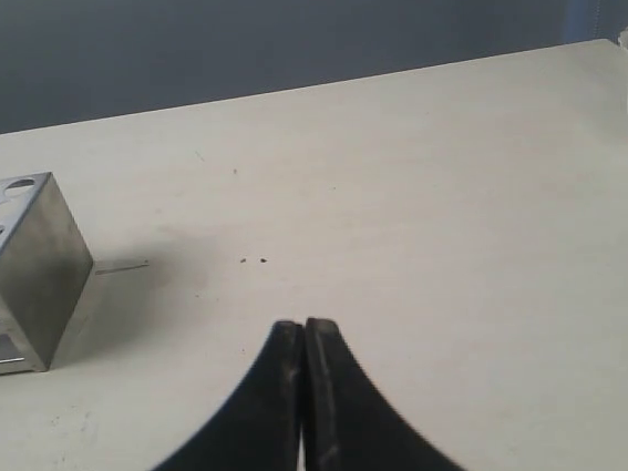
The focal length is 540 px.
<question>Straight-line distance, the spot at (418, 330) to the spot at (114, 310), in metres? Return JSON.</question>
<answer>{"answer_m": 0.214}</answer>
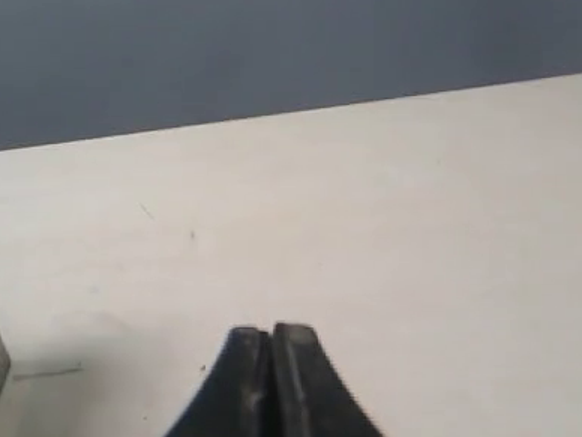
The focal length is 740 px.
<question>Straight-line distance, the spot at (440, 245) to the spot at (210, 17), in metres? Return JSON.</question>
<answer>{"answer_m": 0.515}</answer>
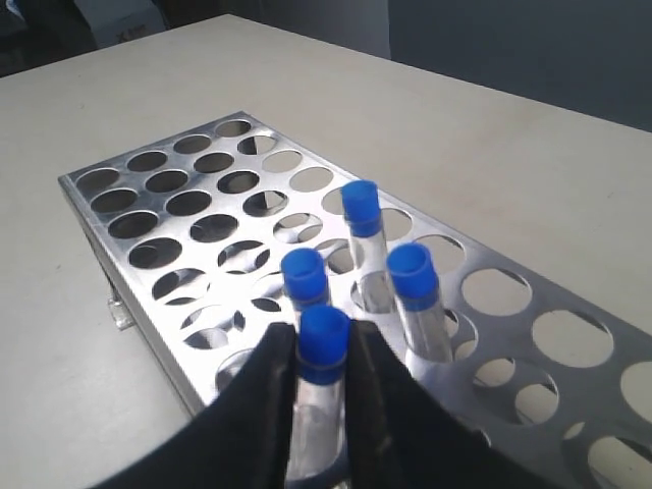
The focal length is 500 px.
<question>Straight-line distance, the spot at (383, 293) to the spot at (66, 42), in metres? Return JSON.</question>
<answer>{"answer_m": 1.735}</answer>
